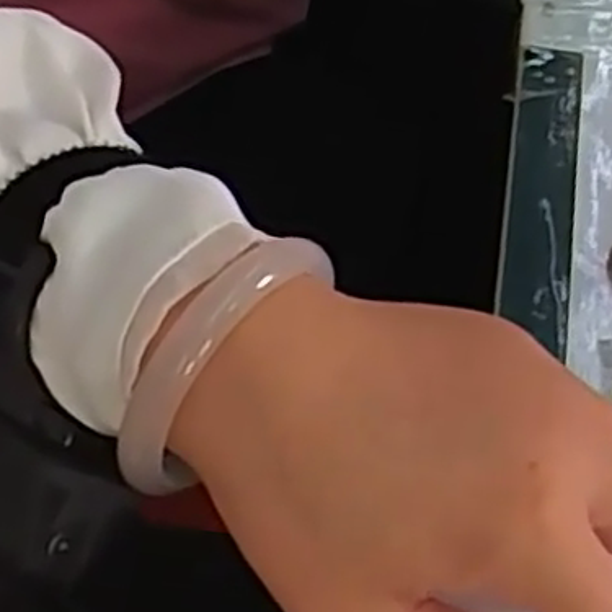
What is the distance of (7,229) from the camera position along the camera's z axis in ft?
0.916

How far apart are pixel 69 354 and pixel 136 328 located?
21mm

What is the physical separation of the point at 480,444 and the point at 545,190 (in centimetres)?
18.2

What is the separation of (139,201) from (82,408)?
51 millimetres

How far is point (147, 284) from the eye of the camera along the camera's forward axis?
24.3 cm

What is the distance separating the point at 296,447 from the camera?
235mm

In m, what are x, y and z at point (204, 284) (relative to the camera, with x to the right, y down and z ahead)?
(-0.022, -0.005, 0.245)

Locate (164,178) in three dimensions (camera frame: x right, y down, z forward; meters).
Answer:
(-0.035, -0.032, 0.268)

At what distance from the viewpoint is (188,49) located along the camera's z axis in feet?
1.876

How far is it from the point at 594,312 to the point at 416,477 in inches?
5.92

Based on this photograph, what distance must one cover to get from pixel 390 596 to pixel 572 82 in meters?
0.250

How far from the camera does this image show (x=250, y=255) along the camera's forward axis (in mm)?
253

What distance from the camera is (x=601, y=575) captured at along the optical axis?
231 millimetres

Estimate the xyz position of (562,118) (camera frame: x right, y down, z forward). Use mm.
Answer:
(99, -72, 400)

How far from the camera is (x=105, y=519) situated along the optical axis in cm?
28.8

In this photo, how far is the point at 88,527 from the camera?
11.29 inches

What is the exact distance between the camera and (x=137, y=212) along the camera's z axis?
257mm

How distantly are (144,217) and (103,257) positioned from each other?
0.013 meters
